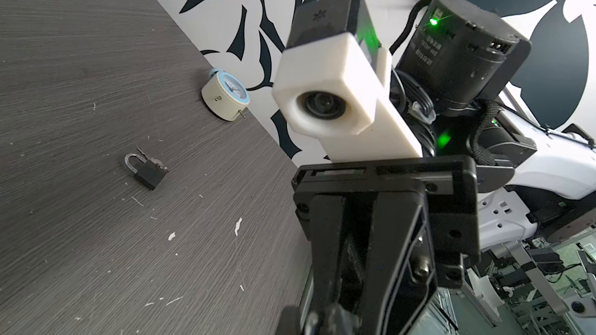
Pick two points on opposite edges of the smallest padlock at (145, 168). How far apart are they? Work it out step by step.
Actual size ~ 5.4 cm
Edge pixels: (128, 154), (160, 180)
Size in pixels = sqrt((160 - 128)**2 + (180 - 154)**2) = 41 px
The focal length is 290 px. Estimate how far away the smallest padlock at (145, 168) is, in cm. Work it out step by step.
Distance from the camera = focal length * actual size / size in pixels = 290 * 5.4 / 41 = 38.2 cm
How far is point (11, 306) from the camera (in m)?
0.230
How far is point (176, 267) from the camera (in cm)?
34.7
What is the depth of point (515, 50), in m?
0.186
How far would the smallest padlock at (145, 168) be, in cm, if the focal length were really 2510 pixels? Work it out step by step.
Distance from the camera = focal length * actual size / size in pixels = 2510 * 5.4 / 41 = 330.6 cm
